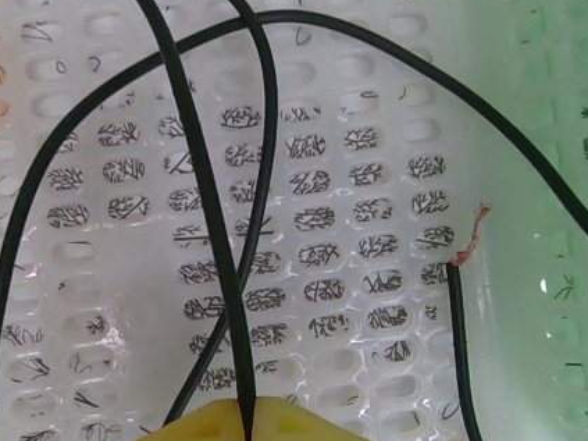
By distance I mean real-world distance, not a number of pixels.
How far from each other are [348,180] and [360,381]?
0.176ft

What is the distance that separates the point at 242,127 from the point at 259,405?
7.6 cm

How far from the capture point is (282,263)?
14.2cm

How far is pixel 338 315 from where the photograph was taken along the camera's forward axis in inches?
5.69

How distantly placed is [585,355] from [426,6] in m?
0.10

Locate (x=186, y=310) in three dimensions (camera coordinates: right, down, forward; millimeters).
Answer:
(-28, 24, 139)

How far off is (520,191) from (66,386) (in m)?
0.13

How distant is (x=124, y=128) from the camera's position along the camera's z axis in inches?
5.35

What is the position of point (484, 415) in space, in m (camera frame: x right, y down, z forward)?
(0.051, 0.053, 0.150)

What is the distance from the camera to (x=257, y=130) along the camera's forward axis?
14.1cm

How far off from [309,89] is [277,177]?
0.02m

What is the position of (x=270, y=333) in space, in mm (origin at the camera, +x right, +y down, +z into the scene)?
(-6, 30, 142)

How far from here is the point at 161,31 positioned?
0.428 feet

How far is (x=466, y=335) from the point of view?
0.15 meters

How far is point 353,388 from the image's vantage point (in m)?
0.15

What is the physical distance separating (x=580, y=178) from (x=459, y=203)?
3.0 centimetres

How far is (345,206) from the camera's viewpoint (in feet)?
0.47

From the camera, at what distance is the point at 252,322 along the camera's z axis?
0.14m
